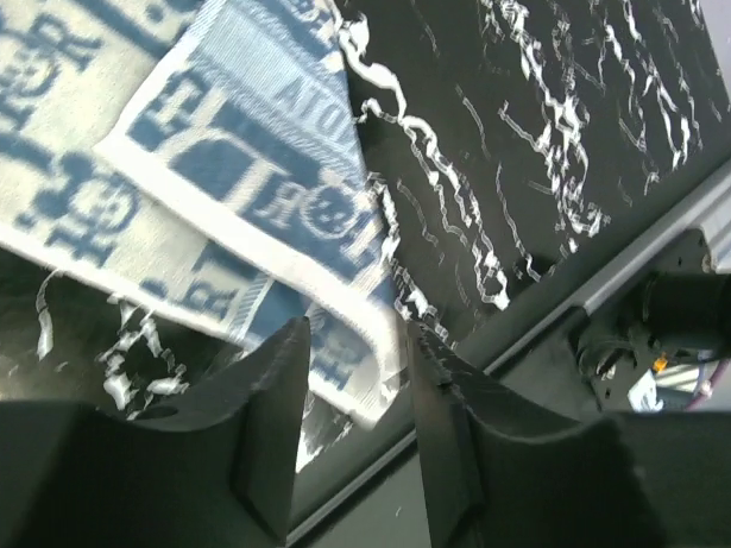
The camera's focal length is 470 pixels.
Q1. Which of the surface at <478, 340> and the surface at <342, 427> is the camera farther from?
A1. The surface at <478, 340>.

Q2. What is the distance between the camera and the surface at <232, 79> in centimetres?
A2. 23.5 cm.

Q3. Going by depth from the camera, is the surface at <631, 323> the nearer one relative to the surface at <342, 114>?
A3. No.

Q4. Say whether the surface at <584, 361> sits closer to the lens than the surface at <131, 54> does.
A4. No.

